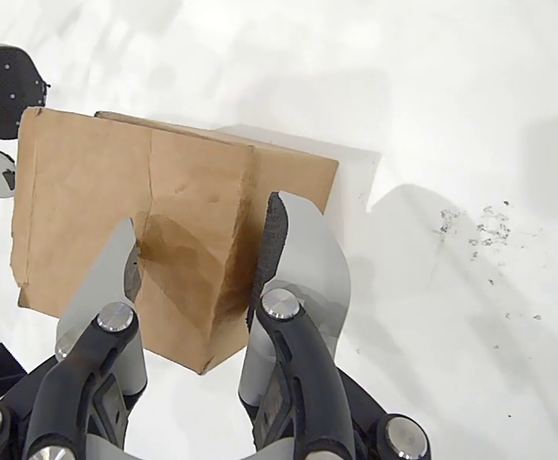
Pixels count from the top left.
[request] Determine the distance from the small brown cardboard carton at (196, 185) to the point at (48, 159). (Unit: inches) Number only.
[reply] 2.3
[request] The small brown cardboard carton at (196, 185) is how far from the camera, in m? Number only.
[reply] 0.114
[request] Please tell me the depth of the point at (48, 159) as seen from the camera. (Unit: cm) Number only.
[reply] 12.1
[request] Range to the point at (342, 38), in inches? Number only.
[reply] 6.8
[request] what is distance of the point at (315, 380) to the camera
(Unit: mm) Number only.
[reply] 72
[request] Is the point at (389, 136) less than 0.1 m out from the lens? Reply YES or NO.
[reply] NO
